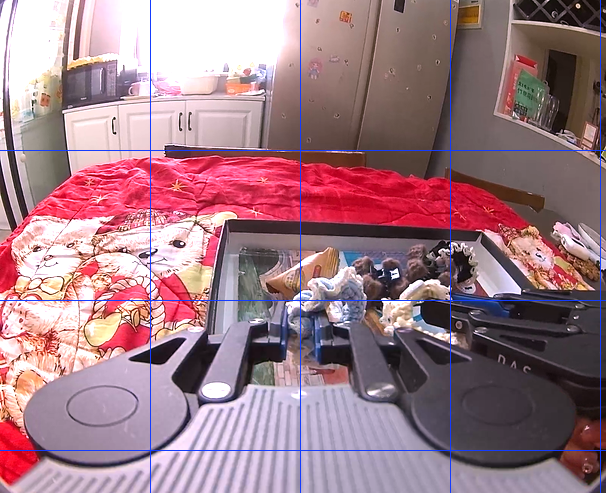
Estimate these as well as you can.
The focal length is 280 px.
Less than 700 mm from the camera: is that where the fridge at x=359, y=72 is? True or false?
False.
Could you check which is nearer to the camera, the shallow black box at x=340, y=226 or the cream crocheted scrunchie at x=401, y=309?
The cream crocheted scrunchie.
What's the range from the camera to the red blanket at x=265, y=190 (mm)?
405 mm.
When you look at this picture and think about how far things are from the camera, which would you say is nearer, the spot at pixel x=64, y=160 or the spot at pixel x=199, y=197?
The spot at pixel x=199, y=197.
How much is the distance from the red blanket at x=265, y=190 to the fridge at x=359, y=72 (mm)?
1090 mm.
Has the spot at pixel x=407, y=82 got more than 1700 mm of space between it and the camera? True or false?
False.
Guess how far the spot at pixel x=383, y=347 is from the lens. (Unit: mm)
87 mm.
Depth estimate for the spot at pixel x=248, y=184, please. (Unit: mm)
412 mm.
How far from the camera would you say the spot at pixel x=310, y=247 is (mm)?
286 mm.
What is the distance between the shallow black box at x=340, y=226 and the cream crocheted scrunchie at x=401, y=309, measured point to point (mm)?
128 mm.
